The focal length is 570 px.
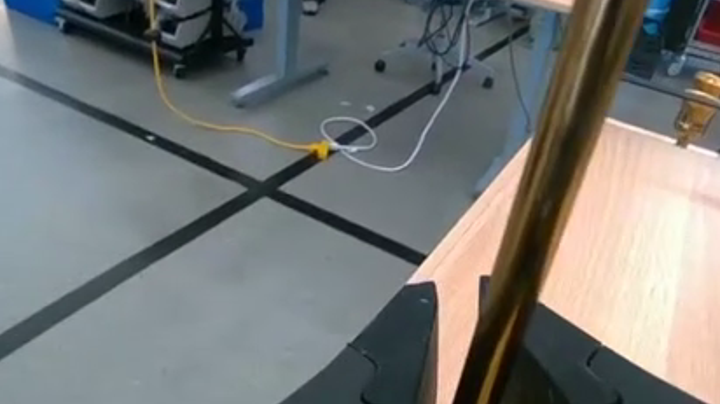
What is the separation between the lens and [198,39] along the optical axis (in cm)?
281.2

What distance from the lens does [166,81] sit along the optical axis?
2.73 metres

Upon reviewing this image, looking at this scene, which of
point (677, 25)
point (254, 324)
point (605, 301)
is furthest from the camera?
point (677, 25)

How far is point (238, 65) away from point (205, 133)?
0.78 meters

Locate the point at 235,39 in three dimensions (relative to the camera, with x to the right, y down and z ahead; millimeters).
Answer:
(-640, -842, 2998)

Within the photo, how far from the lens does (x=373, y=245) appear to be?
1.87 m

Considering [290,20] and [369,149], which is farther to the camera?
[290,20]

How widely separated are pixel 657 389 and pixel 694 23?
446.5cm

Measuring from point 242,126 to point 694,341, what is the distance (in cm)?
237.8

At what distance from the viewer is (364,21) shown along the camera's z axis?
153.30 inches

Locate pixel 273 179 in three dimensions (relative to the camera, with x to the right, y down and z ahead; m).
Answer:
(-0.316, -0.084, 2.141)

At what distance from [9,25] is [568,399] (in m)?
3.63

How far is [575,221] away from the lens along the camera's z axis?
0.26m

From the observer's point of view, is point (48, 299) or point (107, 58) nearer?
point (48, 299)

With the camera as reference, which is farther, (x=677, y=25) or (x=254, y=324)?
(x=677, y=25)

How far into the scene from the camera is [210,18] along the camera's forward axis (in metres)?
2.83

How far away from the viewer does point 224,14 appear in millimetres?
2905

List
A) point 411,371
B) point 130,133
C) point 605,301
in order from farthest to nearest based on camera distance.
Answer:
point 130,133
point 605,301
point 411,371

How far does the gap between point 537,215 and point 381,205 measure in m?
2.02

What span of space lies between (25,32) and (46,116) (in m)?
0.99

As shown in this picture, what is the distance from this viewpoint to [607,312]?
0.678ft

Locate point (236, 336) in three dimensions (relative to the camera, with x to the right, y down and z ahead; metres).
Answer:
(-0.314, 0.347, 1.487)

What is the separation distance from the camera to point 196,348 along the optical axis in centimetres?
144.1
